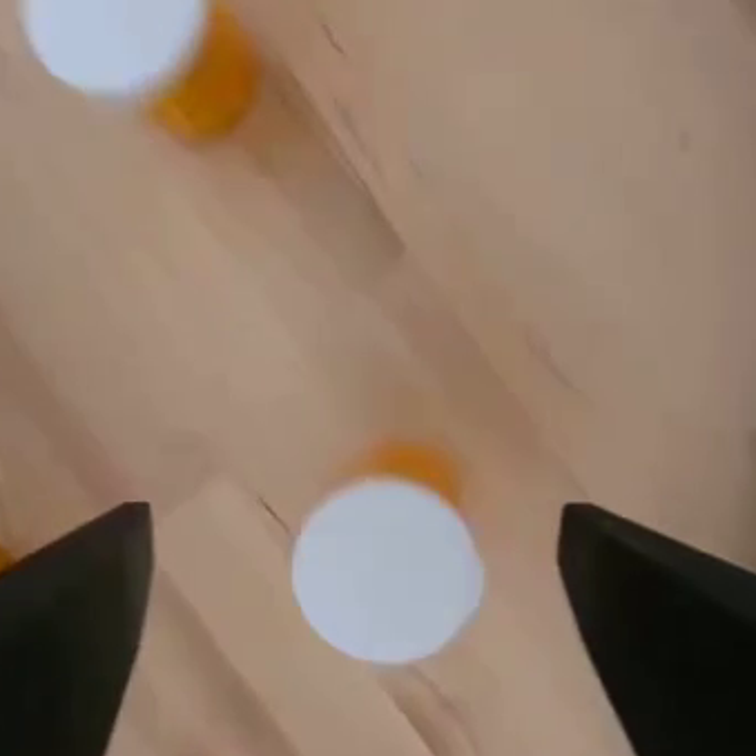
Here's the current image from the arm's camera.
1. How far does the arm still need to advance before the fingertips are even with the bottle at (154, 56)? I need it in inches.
I'd say 3.5 in.
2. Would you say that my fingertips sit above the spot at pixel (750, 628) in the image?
Yes.
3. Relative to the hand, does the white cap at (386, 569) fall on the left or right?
Right for the white cap at (386, 569).
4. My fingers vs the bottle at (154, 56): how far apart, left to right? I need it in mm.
Estimate: 43 mm left.
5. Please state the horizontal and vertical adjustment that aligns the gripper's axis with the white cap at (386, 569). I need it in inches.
Shift 0.4 in right and 1.6 in down.
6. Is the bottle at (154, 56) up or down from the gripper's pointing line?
Move up.
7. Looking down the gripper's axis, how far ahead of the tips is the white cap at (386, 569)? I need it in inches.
About 2.0 in, forward only.
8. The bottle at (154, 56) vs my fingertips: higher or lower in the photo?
The bottle at (154, 56) is higher in the photo.
